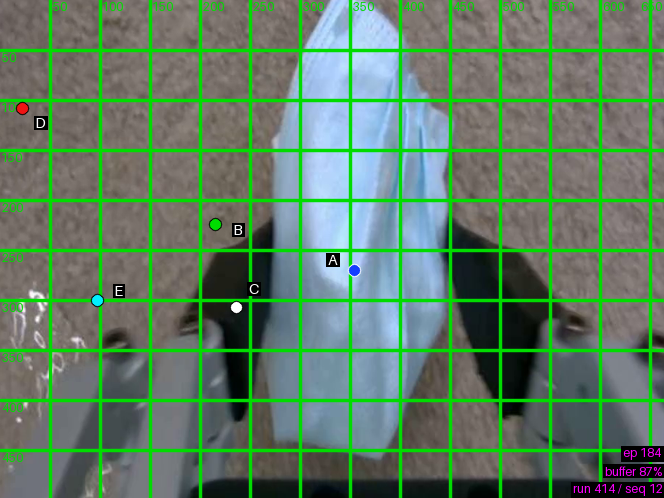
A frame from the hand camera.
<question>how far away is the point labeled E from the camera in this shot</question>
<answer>Around 114 mm</answer>
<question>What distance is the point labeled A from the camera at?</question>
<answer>Around 96 mm</answer>
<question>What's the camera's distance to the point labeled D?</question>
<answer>Around 113 mm</answer>
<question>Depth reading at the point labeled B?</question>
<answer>Around 120 mm</answer>
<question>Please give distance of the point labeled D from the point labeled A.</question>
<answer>Around 114 mm</answer>
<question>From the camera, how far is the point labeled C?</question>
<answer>Around 80 mm</answer>
